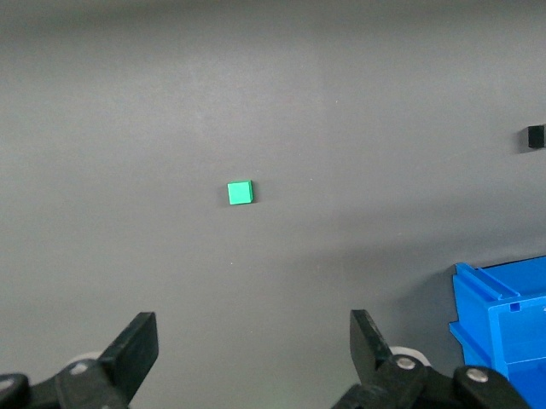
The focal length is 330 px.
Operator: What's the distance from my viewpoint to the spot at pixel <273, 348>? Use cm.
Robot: 63.6 centimetres
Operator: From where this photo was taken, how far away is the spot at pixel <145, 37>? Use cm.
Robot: 54.5 centimetres
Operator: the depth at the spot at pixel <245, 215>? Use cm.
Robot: 59.6 centimetres
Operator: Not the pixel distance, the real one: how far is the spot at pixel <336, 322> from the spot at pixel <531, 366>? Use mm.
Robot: 376 millimetres
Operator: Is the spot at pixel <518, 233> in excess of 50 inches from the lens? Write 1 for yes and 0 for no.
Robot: 0
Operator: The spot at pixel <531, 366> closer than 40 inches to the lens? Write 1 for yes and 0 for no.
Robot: 1
